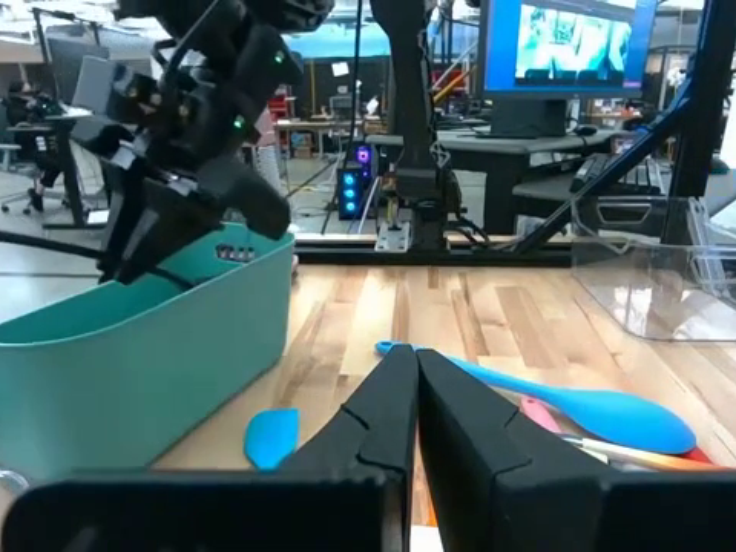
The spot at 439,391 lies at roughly 8 cm from the camera.
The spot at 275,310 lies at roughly 42 cm from the camera.
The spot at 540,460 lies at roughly 6 cm from the camera.
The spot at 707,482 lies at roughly 3 cm from the camera.
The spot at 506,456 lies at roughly 6 cm from the camera.
